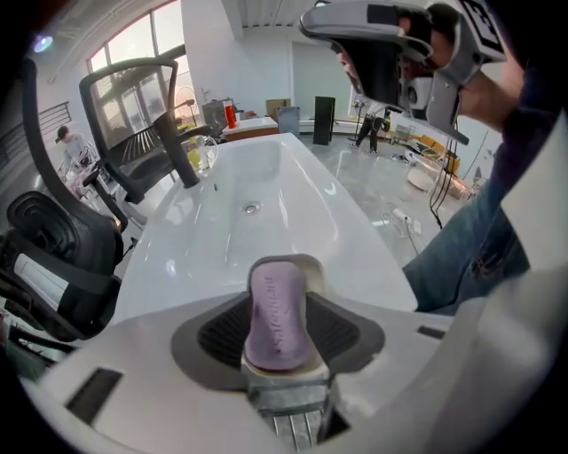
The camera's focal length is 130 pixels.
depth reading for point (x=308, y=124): 2.96 m
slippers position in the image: No slippers visible
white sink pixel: (x=266, y=178)
